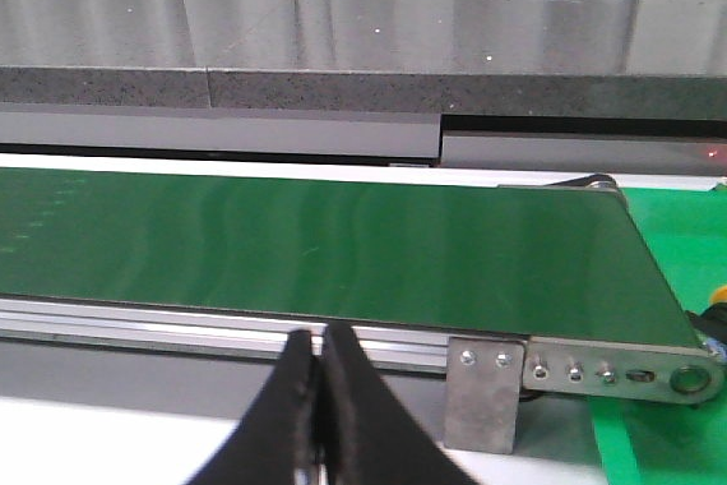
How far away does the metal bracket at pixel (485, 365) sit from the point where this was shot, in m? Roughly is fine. Roughly 0.29 m.
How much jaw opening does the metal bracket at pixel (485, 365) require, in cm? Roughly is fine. I'd say 3 cm.
